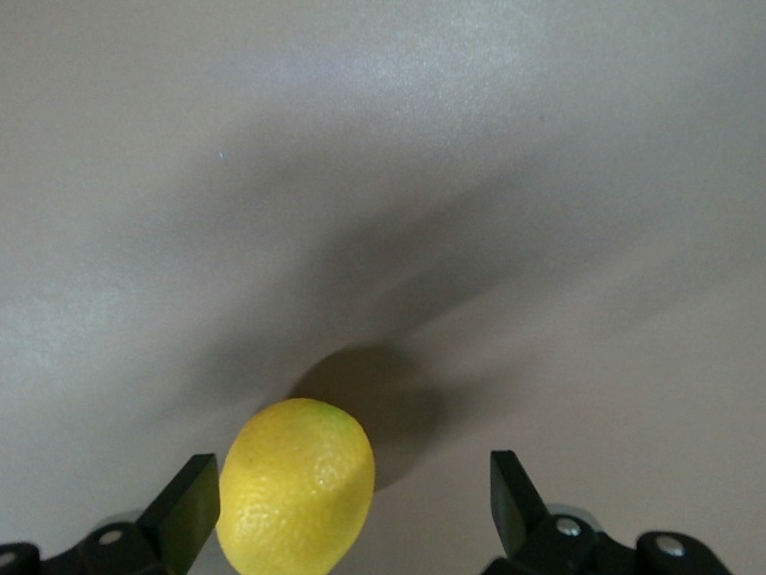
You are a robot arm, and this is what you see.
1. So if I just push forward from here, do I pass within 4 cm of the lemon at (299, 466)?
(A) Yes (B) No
(A) Yes
